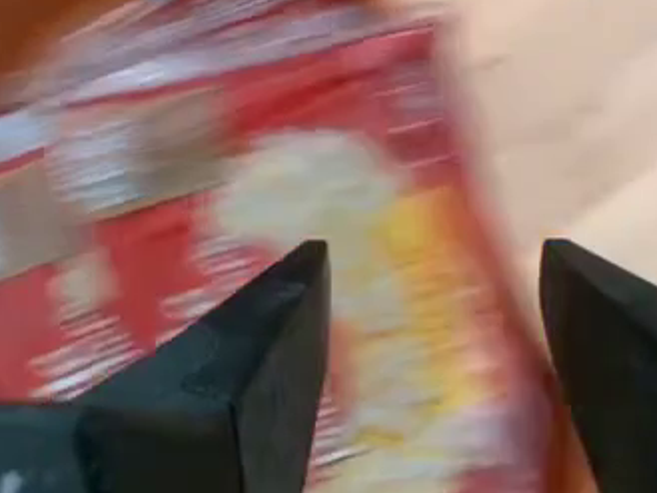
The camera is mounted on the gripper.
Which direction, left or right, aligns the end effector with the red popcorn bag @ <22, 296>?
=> left
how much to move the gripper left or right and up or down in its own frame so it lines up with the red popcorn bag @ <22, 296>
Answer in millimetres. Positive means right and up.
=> (-108, -37)
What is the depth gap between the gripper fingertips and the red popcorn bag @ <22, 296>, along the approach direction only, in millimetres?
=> 53
